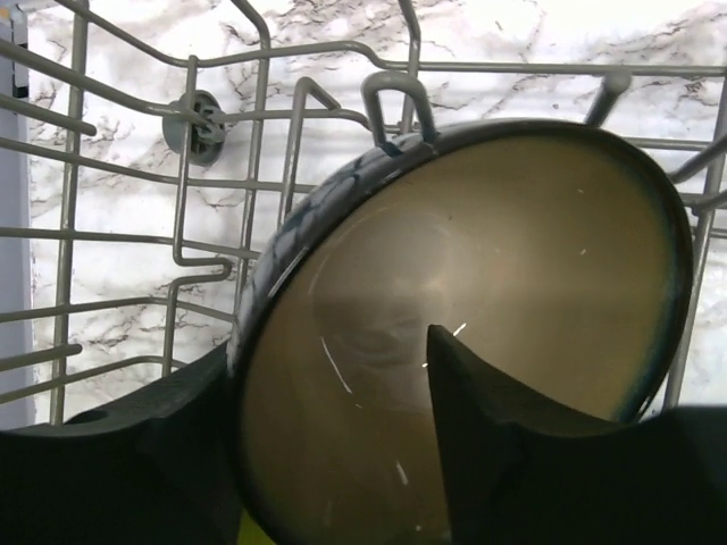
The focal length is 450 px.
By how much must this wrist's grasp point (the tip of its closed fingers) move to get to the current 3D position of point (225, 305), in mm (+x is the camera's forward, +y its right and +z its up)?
(100, -73, 3)

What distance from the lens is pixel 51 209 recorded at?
0.931ft

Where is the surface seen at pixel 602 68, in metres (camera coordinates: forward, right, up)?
(0.193, 0.103, 0.092)

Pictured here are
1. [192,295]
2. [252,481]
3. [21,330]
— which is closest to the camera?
[252,481]

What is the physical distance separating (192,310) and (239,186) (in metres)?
0.097

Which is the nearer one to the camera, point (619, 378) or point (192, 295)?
point (619, 378)

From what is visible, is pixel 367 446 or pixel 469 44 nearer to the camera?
pixel 367 446

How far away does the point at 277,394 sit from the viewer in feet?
0.386

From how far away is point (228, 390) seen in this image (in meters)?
0.100

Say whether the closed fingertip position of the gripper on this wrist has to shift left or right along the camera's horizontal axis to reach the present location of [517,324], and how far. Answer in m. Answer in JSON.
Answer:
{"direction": "right", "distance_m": 0.058}

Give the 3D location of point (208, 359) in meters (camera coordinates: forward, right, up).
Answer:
(0.109, -0.039, -0.020)

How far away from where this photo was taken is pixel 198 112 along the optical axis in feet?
0.685

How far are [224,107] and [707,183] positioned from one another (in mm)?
228

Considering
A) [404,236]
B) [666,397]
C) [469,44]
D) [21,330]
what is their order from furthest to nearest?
[21,330]
[469,44]
[666,397]
[404,236]

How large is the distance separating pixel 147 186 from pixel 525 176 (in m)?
0.226

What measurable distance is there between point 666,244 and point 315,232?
0.332 ft

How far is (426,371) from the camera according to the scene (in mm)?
151

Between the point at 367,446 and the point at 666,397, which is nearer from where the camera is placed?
the point at 367,446

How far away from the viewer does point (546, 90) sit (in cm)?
20.2

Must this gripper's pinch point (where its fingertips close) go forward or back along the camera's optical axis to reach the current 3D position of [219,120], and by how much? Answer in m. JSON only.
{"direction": "forward", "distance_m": 0.052}

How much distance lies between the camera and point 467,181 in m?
0.121

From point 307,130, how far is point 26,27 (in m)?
0.227

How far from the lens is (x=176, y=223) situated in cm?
20.5

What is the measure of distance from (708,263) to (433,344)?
0.461 ft

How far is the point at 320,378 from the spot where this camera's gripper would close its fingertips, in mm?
22

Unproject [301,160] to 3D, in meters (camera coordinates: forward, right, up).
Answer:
(0.234, -0.035, 0.062)

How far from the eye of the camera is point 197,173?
0.829ft
